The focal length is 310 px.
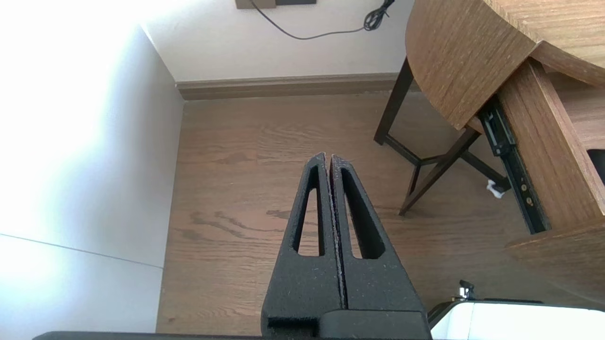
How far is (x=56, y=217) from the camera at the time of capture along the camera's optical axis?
48.4cm

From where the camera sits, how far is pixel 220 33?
791 millimetres

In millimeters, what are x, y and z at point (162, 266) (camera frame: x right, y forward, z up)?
(-401, 865, -261)

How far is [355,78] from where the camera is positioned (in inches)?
38.87

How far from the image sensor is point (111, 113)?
0.63 meters

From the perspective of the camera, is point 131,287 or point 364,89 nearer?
point 131,287

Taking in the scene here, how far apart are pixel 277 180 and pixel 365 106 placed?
14.98 inches

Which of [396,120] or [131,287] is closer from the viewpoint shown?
[131,287]

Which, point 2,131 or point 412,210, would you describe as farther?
point 412,210

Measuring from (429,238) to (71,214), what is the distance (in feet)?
2.71

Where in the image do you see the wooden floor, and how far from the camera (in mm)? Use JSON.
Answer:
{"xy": [246, 189], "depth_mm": 935}

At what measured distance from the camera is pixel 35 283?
0.45 meters

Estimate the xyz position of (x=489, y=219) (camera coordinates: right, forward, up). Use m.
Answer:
(0.525, 0.866, -0.129)

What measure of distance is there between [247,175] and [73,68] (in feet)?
1.70

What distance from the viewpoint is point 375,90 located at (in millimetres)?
1028

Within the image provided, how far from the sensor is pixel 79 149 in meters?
0.53

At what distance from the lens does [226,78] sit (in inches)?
38.31

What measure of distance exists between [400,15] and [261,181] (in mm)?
584
